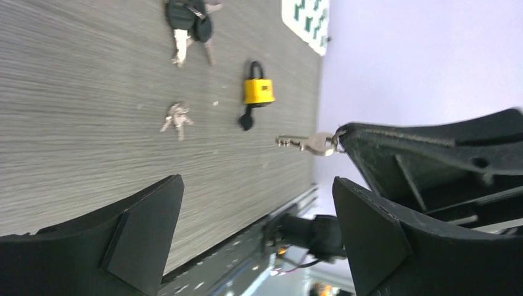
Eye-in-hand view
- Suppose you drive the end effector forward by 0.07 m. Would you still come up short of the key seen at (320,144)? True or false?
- false
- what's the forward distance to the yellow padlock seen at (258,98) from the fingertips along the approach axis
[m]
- 0.222 m
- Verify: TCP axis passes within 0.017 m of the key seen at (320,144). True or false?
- false
